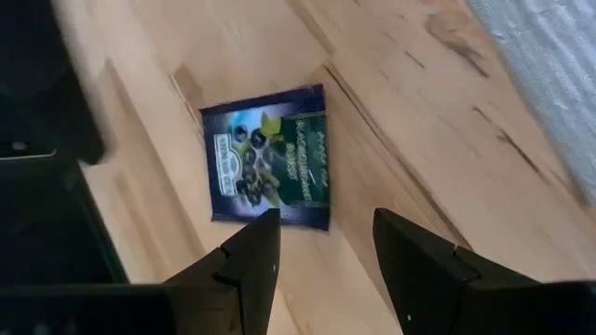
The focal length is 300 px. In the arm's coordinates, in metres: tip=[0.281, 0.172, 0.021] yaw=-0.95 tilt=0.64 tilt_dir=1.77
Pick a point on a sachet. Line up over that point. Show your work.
Sachet: at (270, 167)
Spot straight below the gripper: (358, 205)
Gap right in the image ≈ -0.044 m
Gap up in the image ≈ 0.014 m
Image right, in the arm's axes = (cos(yaw), sin(yaw)) = (cos(-0.95), sin(-0.95)) = (0.582, -0.813)
Image up, in the arm's axes = (-sin(yaw), cos(yaw)) = (0.813, 0.582)
Move = gap right · image right + gap up · image up = -0.044 · (0.582, -0.813) + 0.014 · (0.813, 0.582) = (-0.014, 0.044) m
New position = tip + move = (0.281, 0.172) + (-0.014, 0.044) = (0.267, 0.216) m
Length of the move = √((-0.014)² + 0.044²) = 0.046 m
Lined up before moving (within 0.02 m)? 0.046 ≥ 0.02, so no
